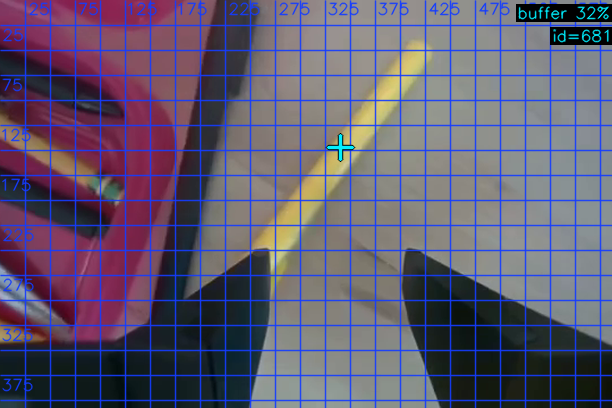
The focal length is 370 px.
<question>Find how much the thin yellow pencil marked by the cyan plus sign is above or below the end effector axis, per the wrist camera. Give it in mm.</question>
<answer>up by 31</answer>
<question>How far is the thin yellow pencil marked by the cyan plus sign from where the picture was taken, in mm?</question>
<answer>121</answer>
